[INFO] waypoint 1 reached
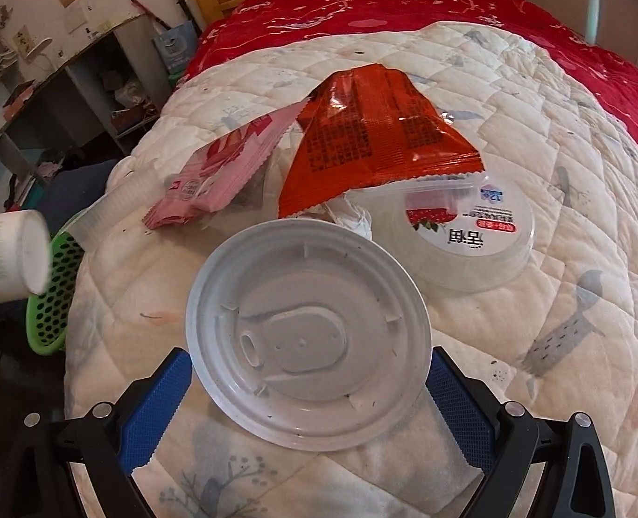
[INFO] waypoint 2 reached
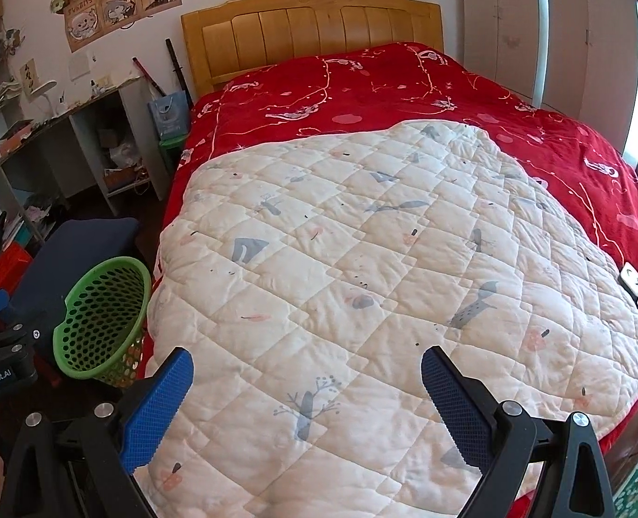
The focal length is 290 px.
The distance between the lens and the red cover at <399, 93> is 106.9 centimeters.
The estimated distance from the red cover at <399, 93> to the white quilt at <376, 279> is 109.3 centimeters.
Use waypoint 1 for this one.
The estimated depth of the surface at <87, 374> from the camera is 13.3 centimeters.
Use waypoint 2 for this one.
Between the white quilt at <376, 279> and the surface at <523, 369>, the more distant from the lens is the white quilt at <376, 279>.
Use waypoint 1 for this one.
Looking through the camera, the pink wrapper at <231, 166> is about 12.1 centimeters away.
